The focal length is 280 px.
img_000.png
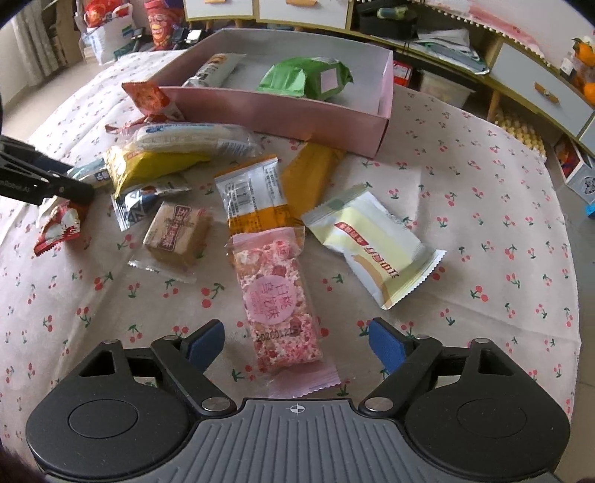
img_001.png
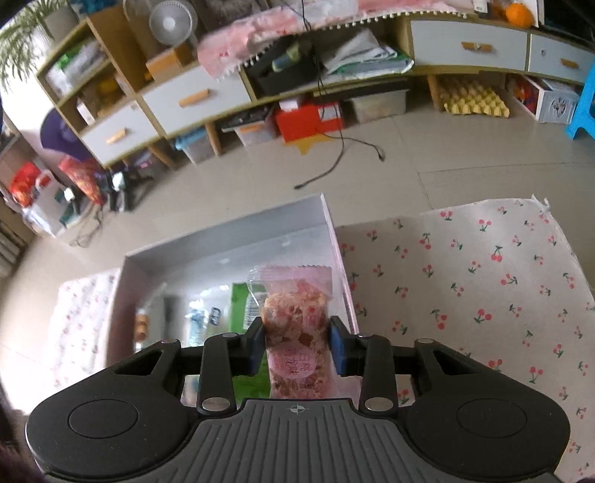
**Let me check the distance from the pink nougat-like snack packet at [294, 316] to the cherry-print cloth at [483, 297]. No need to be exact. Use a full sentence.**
Taking depth into account, the pink nougat-like snack packet at [294, 316] and the cherry-print cloth at [483, 297] are 19 cm apart.

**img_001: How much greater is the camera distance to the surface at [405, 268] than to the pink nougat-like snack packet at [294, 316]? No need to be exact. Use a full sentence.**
The depth of the surface at [405, 268] minus the depth of the pink nougat-like snack packet at [294, 316] comes out to 12 cm.

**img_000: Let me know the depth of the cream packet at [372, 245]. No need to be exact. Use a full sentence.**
The camera is separated from the cream packet at [372, 245] by 18 cm.

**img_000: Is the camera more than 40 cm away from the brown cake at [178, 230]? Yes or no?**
no

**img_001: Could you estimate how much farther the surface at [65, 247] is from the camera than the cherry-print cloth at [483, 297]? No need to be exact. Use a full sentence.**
From the viewpoint, the surface at [65, 247] is farther than the cherry-print cloth at [483, 297] by approximately 94 cm.

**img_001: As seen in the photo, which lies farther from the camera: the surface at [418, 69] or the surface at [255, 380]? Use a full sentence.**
Comparing how far the surface at [418, 69] and the surface at [255, 380] are from the camera, the farther is the surface at [418, 69].

